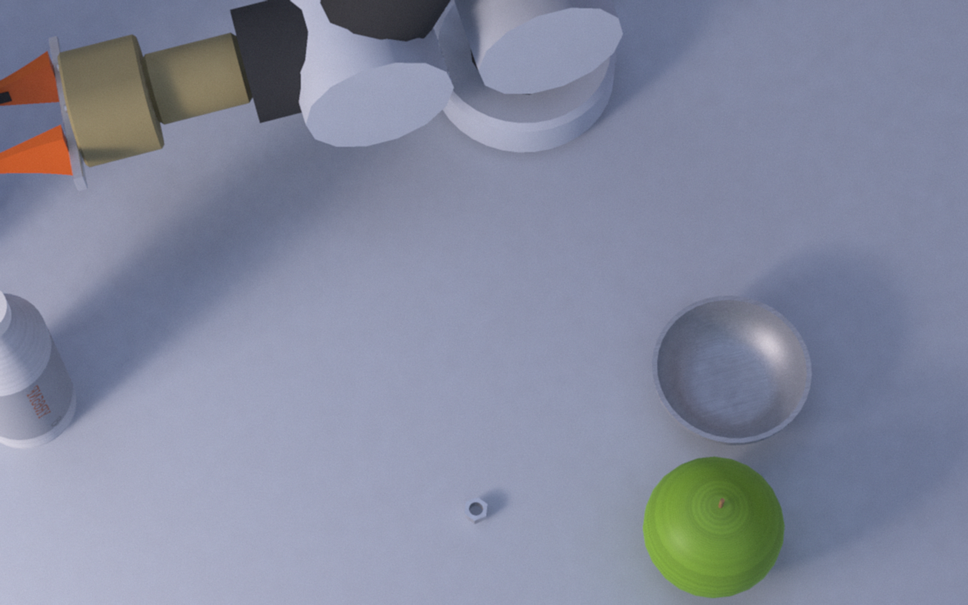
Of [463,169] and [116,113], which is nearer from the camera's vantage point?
[116,113]

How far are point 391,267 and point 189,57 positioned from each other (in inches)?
7.33

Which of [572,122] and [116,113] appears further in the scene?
[572,122]

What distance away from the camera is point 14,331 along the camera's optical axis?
1165mm

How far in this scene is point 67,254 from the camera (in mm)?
1318

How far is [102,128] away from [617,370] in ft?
1.122

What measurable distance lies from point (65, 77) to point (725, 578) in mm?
479

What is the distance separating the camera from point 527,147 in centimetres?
134.0

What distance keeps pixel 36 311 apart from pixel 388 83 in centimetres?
24.0

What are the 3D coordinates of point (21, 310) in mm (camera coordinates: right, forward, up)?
(-259, 1177, -4)

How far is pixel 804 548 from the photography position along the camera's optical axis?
124.1 centimetres

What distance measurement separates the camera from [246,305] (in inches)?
51.34

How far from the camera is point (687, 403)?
50.13 inches

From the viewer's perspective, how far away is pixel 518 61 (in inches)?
49.46

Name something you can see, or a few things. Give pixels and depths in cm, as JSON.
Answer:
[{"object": "nut", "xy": [476, 503], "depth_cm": 124.7}]

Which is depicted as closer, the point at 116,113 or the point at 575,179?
the point at 116,113

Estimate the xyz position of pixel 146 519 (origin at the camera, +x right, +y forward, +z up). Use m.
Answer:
(-0.200, 1.246, -0.129)

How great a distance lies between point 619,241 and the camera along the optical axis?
1.324m
